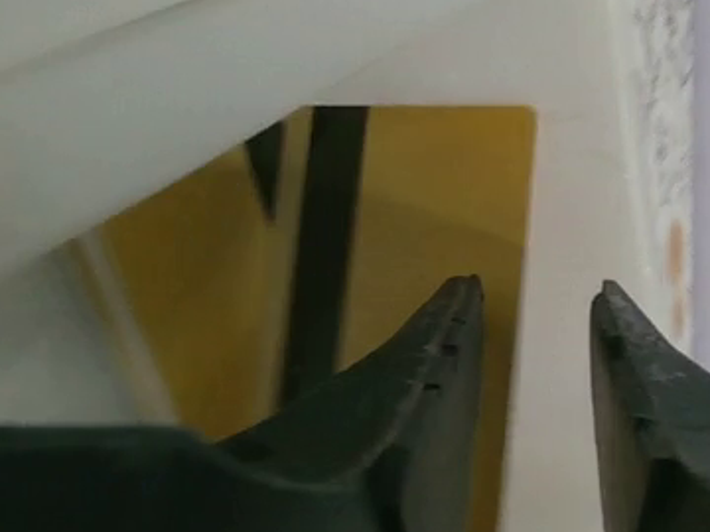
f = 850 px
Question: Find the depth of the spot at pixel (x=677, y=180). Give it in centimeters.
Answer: 46.8cm

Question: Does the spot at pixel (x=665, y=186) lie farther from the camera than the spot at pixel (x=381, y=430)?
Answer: yes

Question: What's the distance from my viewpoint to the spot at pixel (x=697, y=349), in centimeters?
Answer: 51.0cm

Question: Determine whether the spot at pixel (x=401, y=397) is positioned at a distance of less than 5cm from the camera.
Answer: no

